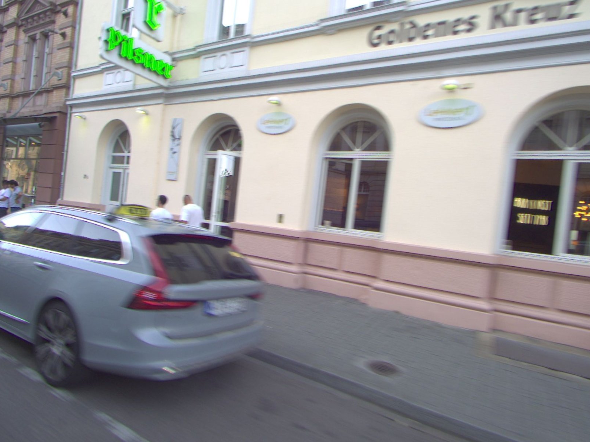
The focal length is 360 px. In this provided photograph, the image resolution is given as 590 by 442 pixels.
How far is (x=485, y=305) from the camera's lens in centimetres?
591

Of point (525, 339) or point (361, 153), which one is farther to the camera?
point (361, 153)

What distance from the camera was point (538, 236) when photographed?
1084 cm

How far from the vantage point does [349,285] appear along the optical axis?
7.32m

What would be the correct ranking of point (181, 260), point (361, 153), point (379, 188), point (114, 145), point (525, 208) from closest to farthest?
point (181, 260) → point (361, 153) → point (525, 208) → point (114, 145) → point (379, 188)

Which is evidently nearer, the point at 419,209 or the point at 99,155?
the point at 419,209

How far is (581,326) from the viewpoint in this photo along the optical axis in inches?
218

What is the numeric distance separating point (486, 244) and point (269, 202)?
434cm

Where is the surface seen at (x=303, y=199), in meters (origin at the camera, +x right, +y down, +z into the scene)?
(0.17, -0.44, 7.80)

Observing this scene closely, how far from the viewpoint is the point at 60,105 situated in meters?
12.5

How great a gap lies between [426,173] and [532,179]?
20.6ft

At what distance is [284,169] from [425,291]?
3.75 metres

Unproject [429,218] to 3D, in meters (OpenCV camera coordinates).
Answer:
(2.36, -0.03, 6.51)

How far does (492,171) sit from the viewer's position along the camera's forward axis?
6.04m

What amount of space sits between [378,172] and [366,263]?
542 cm

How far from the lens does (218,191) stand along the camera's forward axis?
8.74 metres

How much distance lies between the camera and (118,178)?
457 inches

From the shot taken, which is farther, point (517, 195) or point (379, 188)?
point (379, 188)

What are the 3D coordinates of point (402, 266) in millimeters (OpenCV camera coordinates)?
(1944, 788, 6620)

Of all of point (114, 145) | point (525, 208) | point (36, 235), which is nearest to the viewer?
point (36, 235)

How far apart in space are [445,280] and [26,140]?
15017mm

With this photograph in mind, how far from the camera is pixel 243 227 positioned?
838 centimetres

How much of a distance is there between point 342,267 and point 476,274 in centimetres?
248
